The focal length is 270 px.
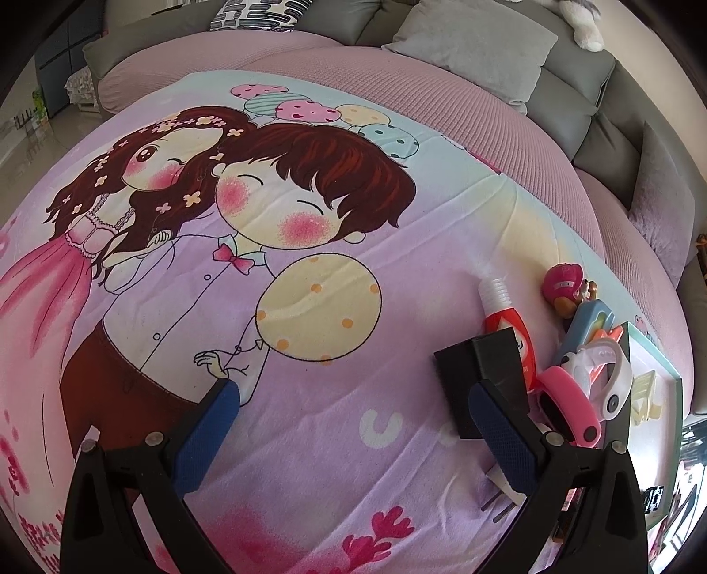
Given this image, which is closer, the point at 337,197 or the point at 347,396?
the point at 347,396

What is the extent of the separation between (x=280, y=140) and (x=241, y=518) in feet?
0.81

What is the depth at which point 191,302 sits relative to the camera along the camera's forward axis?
0.12 m

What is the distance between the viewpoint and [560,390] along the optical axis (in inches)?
4.25

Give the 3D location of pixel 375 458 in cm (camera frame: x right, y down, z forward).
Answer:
(1.1, 7.3, 11.2)

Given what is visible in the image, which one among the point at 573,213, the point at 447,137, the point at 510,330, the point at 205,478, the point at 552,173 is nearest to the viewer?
the point at 205,478

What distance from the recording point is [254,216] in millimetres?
153

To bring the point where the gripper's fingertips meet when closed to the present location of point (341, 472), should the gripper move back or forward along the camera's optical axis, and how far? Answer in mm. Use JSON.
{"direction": "back", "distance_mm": 24}

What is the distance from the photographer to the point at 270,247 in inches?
5.82

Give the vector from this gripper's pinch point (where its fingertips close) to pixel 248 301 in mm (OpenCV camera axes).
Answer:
(-53, -36, 3)

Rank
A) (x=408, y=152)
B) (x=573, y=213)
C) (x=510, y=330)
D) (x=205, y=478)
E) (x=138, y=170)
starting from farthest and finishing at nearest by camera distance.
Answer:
(x=573, y=213) > (x=408, y=152) > (x=138, y=170) > (x=510, y=330) > (x=205, y=478)

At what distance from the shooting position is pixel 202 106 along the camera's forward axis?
19.0 cm

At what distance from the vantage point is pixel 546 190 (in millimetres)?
294

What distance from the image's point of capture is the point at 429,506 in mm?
105

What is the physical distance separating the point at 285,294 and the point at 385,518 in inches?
4.93

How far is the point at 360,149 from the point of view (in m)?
0.20

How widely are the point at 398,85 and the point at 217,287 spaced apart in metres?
0.42

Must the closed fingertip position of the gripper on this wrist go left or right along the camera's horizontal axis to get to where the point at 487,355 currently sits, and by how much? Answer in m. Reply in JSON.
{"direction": "right", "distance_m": 0.065}

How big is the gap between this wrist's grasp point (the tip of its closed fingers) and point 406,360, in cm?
3.0

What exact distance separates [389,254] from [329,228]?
0.04m

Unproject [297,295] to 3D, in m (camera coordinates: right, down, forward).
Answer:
(-0.029, -0.005, 0.140)

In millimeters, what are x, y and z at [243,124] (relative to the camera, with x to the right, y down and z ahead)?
(-94, -156, 184)

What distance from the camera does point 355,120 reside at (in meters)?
0.22

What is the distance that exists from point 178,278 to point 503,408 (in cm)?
16.5

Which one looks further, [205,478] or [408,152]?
[408,152]

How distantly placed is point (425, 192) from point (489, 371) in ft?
0.47

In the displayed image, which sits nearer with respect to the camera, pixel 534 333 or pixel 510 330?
pixel 510 330
